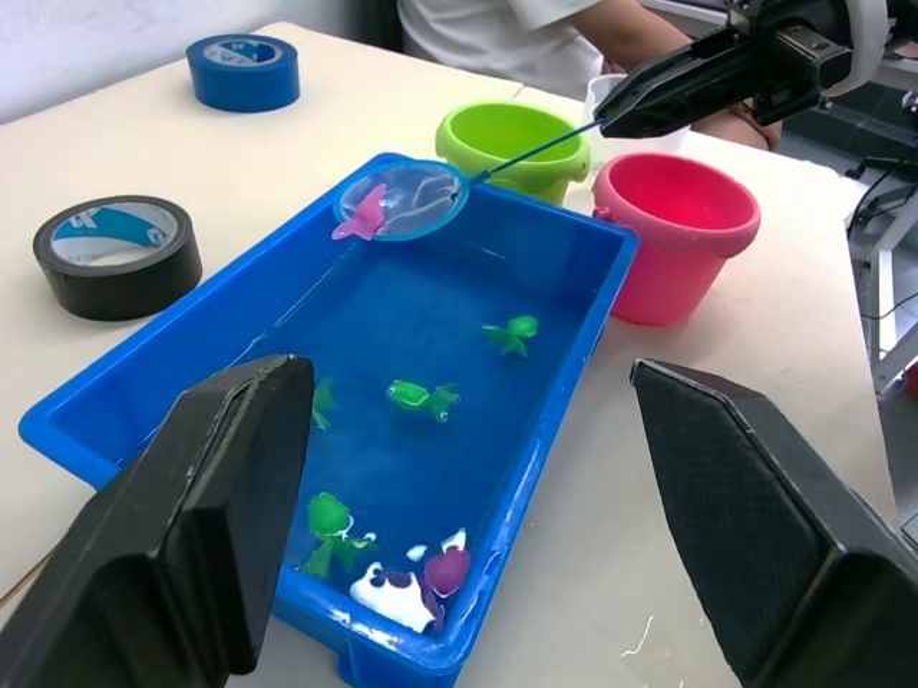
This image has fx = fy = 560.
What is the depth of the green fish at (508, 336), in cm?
37.7
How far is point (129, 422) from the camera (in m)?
0.259
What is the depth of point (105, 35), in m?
0.628
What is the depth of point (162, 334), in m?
0.260
